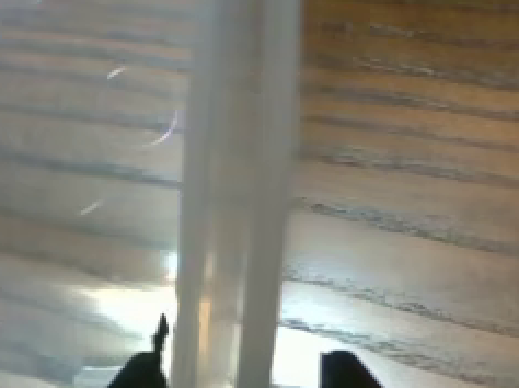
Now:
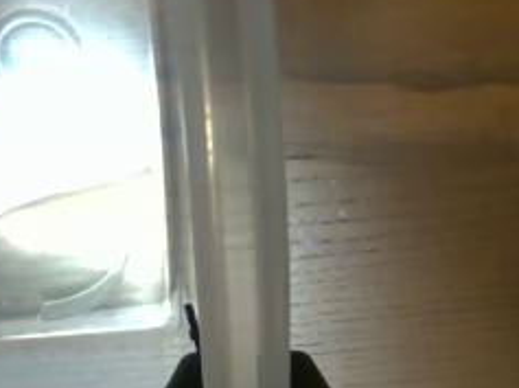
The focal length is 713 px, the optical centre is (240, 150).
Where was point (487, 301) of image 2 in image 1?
out of view
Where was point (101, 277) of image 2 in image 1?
out of view
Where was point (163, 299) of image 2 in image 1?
out of view
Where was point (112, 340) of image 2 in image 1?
out of view
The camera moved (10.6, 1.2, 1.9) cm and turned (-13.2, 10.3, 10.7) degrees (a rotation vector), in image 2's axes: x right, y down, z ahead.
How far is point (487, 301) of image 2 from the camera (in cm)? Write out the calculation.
In image 1: out of view, so can't triangulate
Estimated depth ≈ 19.6 cm
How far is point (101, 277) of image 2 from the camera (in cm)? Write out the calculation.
In image 1: out of view, so can't triangulate
Estimated depth ≈ 18.1 cm
